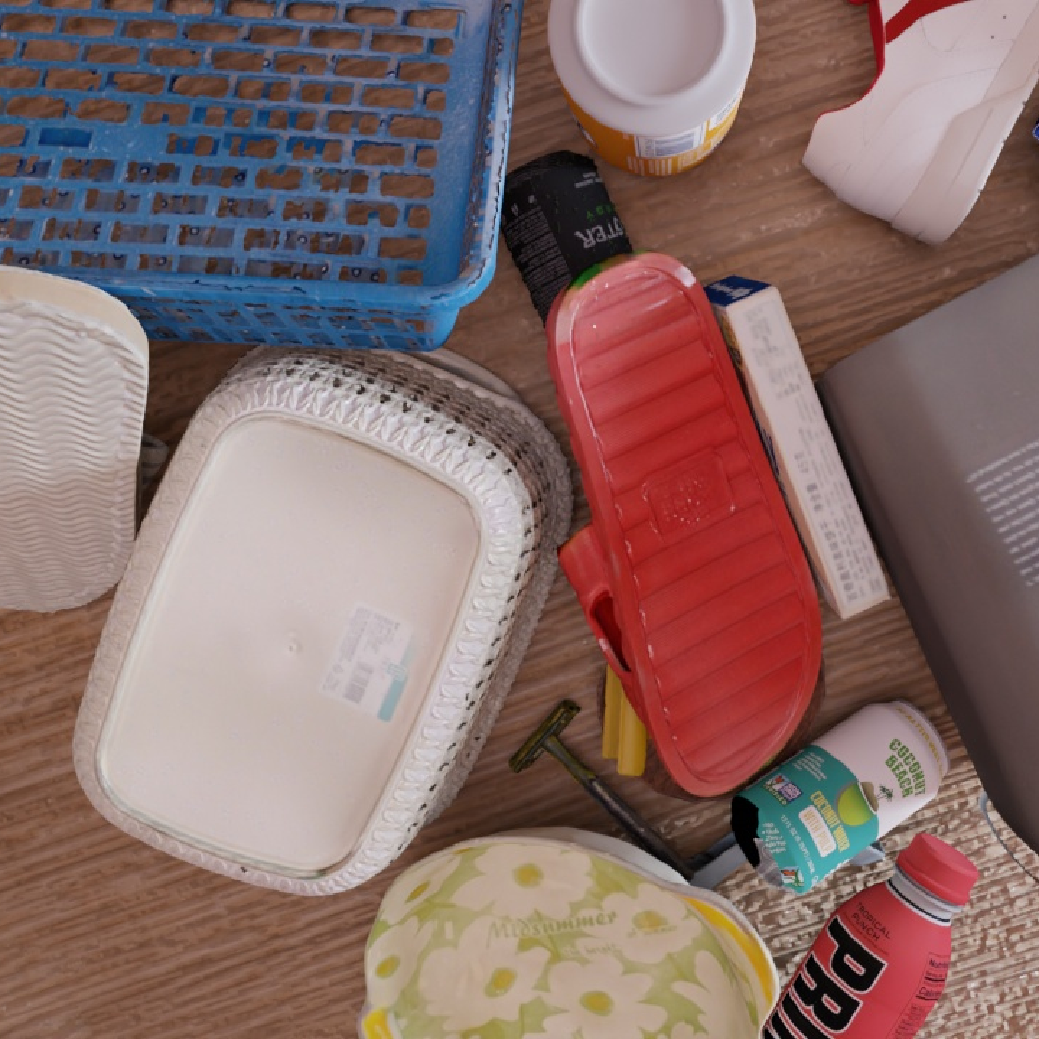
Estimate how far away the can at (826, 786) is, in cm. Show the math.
Opposite edges: (747, 861), (934, 727)
Physical size across the view ≈ 10.9 cm
Apparent size = √((934 - 747)² + (861 - 727)²) = 230 px
Focal length ≈ 1320 px
Distance = focal length · physical size / apparent size = 1320 · 10.9 / 230 = 62.6 cm
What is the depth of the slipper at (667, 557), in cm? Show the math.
Opposite edges: (575, 283), (760, 773)
Physical size across the view ≈ 23.3 cm
Apparent size = √((760 - 575)² + (773 - 283)²) = 524 px
Distance = focal length · physical size / apparent size = 1320 · 23.3 / 524 = 58.7 cm
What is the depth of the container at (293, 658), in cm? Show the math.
Opposite edges: (442, 349), (231, 876)
Physical size across the view ≈ 25.3 cm
Apparent size = √((442 - 231)² + (876 - 349)²) = 568 px
Distance = focal length · physical size / apparent size = 1320 · 25.3 / 568 = 58.8 cm
